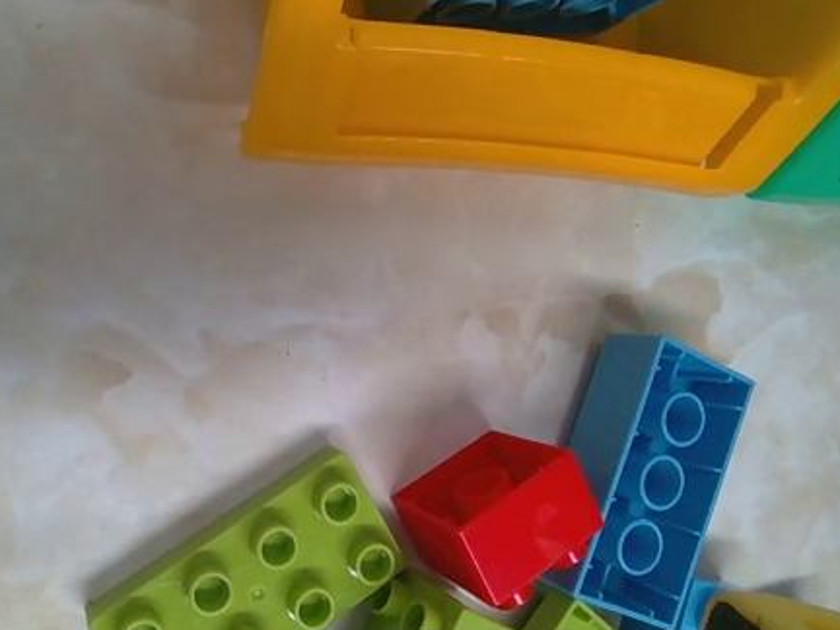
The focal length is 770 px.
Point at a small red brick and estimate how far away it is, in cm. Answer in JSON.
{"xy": [500, 512], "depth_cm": 15.5}
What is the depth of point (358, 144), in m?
0.14
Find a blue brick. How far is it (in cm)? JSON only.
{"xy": [662, 475], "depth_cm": 18.3}
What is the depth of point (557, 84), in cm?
14.4
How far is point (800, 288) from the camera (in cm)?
22.2
